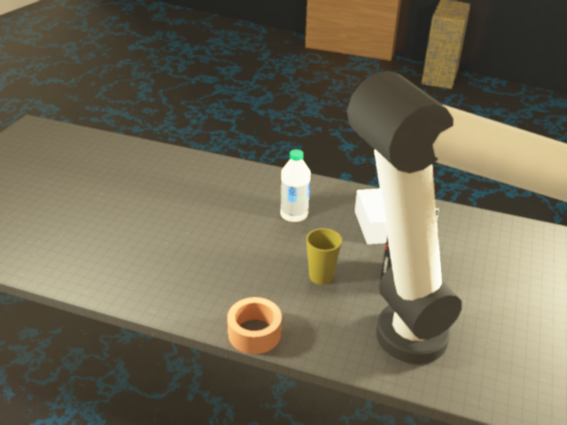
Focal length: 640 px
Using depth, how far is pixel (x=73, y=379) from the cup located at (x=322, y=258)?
My estimate is 1.01 metres.

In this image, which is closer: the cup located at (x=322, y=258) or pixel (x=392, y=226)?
Pretty sure it's pixel (x=392, y=226).

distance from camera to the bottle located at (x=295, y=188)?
1.49 metres.

